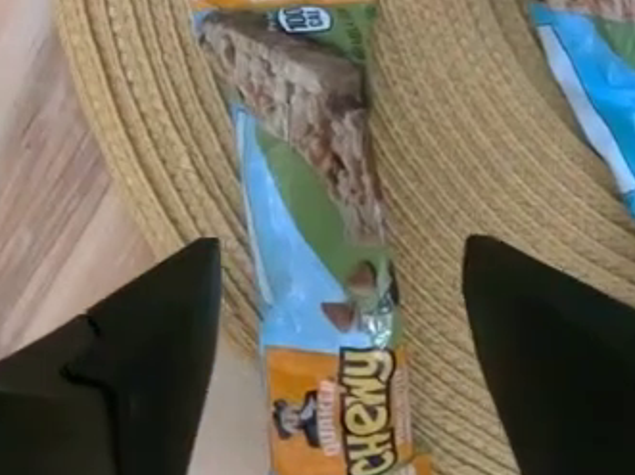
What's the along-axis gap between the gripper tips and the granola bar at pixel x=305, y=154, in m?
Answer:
0.026 meters
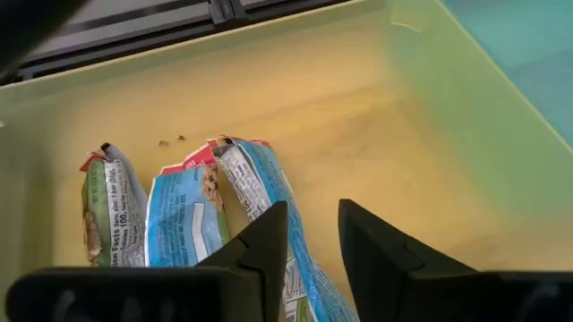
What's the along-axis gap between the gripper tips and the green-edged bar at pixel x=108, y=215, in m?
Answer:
0.034 meters
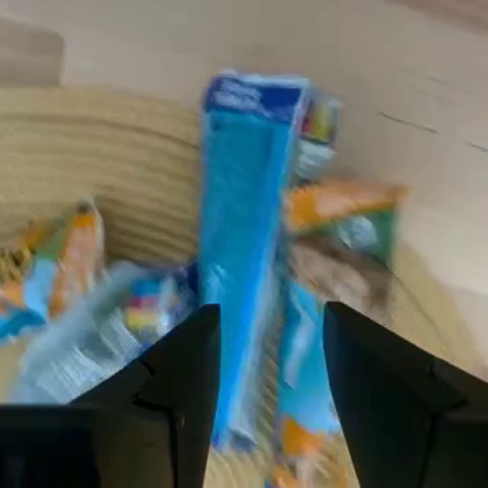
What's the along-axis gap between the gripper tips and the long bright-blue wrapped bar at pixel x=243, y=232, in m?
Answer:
0.023 meters
